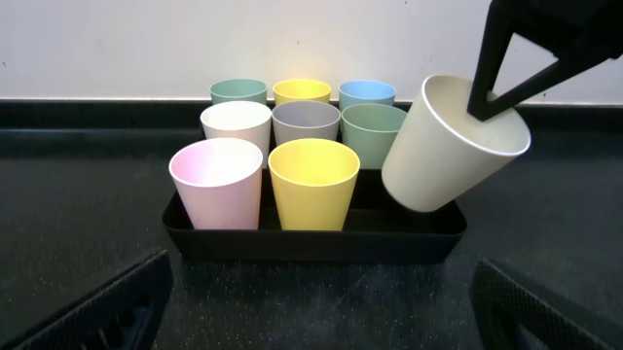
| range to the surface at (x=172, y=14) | 415mm. |
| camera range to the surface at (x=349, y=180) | 237mm. |
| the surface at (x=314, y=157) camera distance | 287mm. |
